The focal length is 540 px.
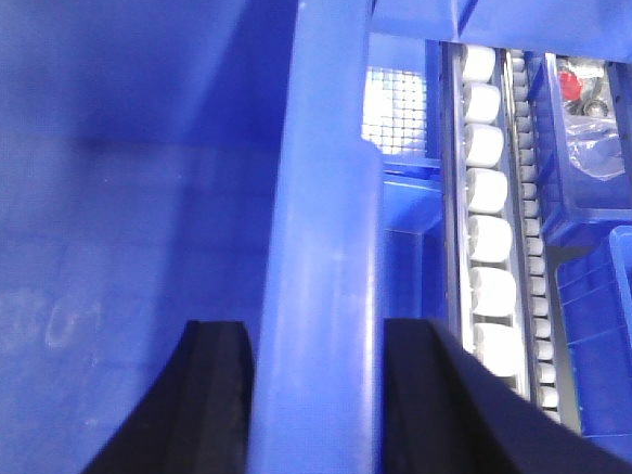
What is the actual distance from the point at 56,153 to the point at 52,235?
5.0 centimetres

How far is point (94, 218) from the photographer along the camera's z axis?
0.286 meters

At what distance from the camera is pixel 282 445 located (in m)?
0.093

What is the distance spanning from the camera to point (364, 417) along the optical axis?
96mm

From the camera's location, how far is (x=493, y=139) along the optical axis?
40.0cm

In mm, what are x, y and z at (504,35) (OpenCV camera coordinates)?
(136, -145, 385)

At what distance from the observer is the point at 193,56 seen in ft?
0.775

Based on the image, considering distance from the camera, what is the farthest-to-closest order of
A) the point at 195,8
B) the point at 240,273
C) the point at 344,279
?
the point at 240,273, the point at 195,8, the point at 344,279

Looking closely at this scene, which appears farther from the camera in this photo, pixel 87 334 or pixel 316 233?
pixel 87 334

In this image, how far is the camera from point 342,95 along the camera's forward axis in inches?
5.01

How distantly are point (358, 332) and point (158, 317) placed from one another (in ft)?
0.617

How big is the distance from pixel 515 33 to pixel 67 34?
0.991 feet

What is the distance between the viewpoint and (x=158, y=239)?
0.929 feet

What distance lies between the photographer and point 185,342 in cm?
10.7

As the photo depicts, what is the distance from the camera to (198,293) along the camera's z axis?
0.893 feet

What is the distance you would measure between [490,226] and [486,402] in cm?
29.3

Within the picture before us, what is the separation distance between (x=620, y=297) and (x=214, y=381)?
2.544ft

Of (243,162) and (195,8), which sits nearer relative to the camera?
(195,8)

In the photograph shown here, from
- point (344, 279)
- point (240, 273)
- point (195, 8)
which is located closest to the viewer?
point (344, 279)

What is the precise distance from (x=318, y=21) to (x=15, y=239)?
0.719 ft

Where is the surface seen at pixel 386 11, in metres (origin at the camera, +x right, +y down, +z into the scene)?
(0.048, -0.153, 0.358)

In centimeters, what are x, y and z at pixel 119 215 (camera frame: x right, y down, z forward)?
(-10.6, -1.2, 28.7)
